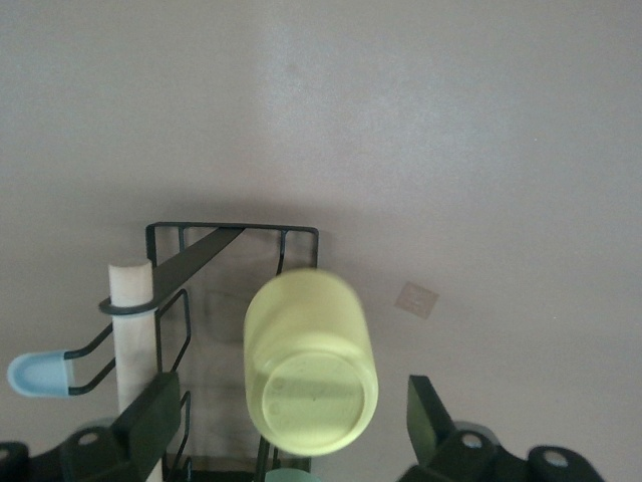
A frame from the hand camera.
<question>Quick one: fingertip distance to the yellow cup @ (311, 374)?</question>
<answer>1.1 cm.</answer>
